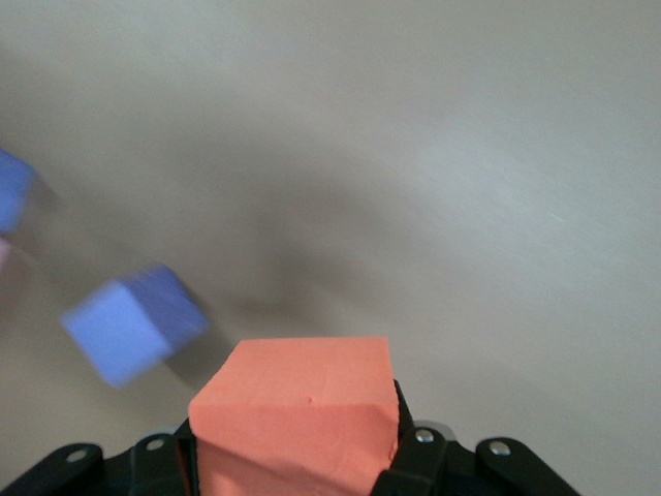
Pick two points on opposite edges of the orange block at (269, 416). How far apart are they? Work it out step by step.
Real size ≈ 6.0 cm
Endpoints: (189, 416), (398, 416)
Apparent size = 398 − 189 = 209 px
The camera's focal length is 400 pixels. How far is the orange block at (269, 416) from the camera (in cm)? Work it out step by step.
Distance from the camera = focal length × real size ÷ apparent size = 400 × 6.0 ÷ 209 = 11.5 cm
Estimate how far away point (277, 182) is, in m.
0.303
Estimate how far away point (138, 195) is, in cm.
32.3
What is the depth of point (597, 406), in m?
0.292
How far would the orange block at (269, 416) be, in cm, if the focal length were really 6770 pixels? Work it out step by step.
Distance from the camera = focal length × real size ÷ apparent size = 6770 × 6.0 ÷ 209 = 194.4 cm
